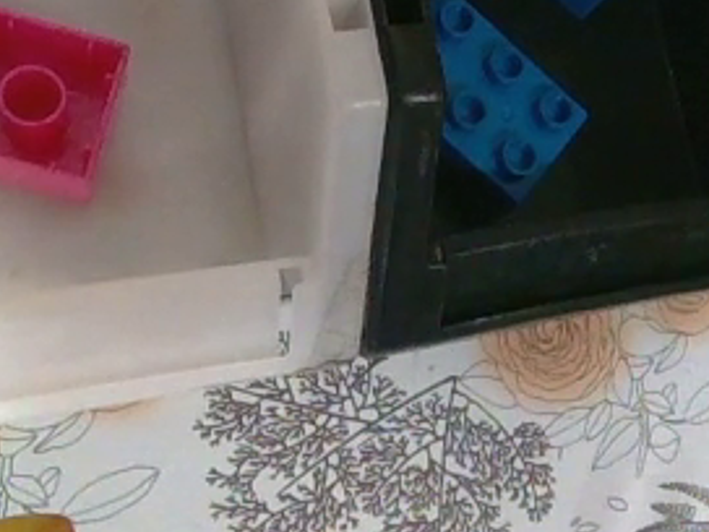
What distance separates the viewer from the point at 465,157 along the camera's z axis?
0.234m

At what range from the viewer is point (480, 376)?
250 millimetres

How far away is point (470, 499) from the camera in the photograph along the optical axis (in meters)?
0.244

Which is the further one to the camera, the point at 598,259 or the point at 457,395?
the point at 457,395

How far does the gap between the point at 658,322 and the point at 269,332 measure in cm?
11.4

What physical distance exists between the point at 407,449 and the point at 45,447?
3.14 inches

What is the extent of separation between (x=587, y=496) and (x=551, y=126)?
0.301ft

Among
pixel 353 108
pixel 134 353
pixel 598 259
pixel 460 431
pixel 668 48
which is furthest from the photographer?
pixel 668 48

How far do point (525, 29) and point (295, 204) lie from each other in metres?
0.098

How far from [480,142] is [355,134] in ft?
0.223

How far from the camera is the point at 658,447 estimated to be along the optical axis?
25.8 cm

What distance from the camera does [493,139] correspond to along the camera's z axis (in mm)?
237

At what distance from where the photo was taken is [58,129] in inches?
8.33

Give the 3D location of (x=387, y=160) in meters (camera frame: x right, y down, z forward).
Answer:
(0.006, -0.019, 0.180)

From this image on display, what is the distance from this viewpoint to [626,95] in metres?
0.267

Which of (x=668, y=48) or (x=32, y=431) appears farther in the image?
(x=668, y=48)

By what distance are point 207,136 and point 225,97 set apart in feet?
0.035

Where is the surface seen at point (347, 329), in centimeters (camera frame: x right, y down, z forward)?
(-0.1, 1.2, 20.6)

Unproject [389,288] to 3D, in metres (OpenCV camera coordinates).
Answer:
(0.007, 0.004, 0.201)

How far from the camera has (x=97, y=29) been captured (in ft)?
0.784

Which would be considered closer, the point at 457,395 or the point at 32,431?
the point at 32,431

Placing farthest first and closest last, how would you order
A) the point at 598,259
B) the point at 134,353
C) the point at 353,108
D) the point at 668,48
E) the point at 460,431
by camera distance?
the point at 668,48
the point at 460,431
the point at 598,259
the point at 134,353
the point at 353,108

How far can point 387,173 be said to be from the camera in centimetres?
18.2
